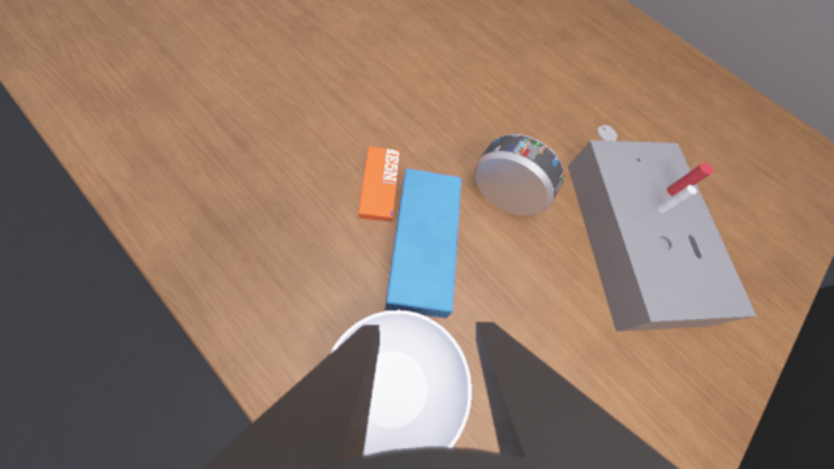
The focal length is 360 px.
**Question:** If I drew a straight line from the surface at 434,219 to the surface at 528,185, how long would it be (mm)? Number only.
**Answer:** 95

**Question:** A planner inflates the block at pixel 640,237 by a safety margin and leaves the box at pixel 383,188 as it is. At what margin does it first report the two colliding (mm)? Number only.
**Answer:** 206

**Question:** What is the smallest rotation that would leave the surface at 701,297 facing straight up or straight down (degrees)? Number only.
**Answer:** 0

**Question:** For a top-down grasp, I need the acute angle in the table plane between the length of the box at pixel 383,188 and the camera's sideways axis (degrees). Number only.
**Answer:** 86

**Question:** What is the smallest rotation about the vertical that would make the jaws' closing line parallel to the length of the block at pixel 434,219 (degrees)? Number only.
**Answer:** 83

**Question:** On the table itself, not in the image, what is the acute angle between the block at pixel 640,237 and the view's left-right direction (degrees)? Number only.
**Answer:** 86

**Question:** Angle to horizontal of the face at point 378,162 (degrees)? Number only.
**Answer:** 0

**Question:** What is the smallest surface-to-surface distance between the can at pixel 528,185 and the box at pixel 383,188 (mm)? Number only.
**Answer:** 81

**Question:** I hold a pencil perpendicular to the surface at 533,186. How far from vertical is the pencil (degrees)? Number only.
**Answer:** 90

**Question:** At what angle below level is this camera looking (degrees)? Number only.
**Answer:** 64

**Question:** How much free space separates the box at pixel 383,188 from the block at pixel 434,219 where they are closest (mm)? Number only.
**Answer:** 5

